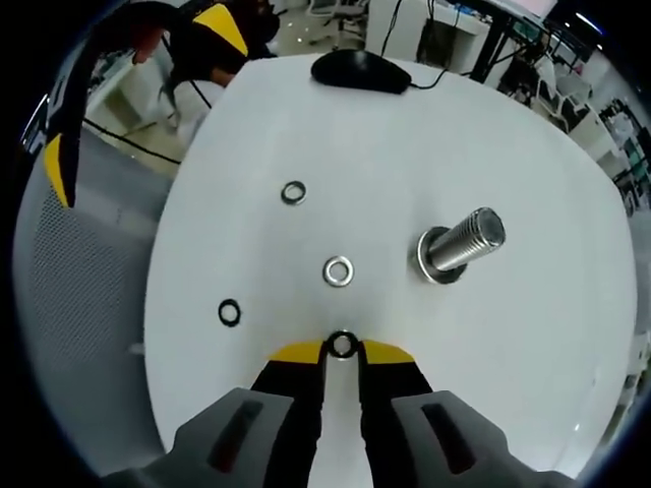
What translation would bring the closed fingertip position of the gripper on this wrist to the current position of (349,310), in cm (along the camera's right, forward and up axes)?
(0.6, 0.4, 2.3)

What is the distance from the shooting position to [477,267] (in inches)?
5.26

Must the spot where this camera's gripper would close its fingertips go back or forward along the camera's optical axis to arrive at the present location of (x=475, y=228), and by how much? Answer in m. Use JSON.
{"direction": "back", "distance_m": 0.051}

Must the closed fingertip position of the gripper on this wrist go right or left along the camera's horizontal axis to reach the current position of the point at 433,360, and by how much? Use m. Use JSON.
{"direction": "right", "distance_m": 0.062}

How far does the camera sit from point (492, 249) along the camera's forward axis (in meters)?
0.073

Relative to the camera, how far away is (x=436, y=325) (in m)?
0.125

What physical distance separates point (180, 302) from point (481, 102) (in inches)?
15.90

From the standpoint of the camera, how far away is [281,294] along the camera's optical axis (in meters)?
0.133

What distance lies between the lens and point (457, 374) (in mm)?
114

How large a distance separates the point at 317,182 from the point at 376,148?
0.058 meters

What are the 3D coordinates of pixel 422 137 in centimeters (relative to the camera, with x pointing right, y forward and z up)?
(8.1, 16.6, 10.1)

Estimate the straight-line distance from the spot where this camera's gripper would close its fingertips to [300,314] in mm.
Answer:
32

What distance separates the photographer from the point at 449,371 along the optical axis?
0.378 feet

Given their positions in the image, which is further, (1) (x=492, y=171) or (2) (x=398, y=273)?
(1) (x=492, y=171)

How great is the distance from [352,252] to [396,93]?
18.6 cm

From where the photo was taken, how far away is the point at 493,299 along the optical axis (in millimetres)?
127

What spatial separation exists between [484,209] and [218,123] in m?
0.247

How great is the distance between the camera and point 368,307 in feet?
0.425

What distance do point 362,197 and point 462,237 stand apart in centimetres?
8.1

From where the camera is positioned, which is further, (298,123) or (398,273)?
(298,123)

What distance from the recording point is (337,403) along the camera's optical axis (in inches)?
4.44

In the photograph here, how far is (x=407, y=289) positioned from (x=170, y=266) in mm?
181

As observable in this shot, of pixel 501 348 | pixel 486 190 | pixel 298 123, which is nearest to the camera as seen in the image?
pixel 501 348

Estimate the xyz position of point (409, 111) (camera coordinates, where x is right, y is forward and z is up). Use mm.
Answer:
(76, 176, 138)

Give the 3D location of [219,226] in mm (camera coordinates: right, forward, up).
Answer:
(-87, 147, 17)

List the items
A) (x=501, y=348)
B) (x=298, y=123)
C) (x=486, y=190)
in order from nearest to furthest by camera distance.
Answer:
(x=501, y=348)
(x=486, y=190)
(x=298, y=123)

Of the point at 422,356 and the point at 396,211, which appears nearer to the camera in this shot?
the point at 422,356
